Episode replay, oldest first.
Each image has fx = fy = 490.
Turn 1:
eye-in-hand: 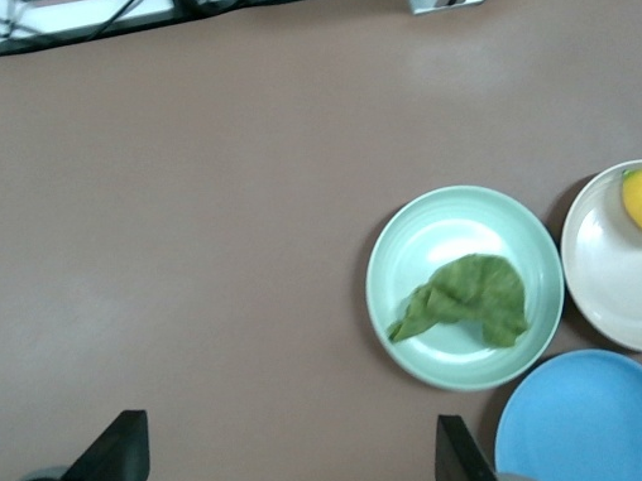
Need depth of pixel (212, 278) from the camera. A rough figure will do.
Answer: about 0.48 m
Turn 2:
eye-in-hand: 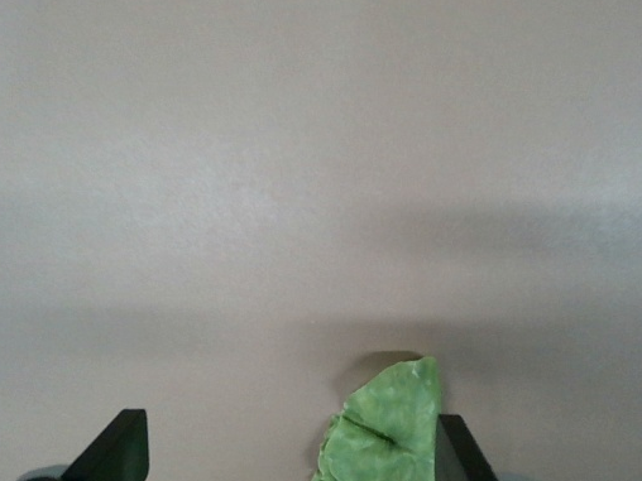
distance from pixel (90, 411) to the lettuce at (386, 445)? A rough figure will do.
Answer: about 0.21 m
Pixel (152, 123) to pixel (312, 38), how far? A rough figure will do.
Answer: about 0.12 m
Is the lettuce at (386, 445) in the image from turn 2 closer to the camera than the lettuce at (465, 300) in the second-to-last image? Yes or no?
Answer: yes
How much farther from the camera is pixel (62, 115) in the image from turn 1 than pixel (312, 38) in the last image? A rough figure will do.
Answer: 0.17 m
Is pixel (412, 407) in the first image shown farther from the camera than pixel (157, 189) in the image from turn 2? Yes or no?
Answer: yes
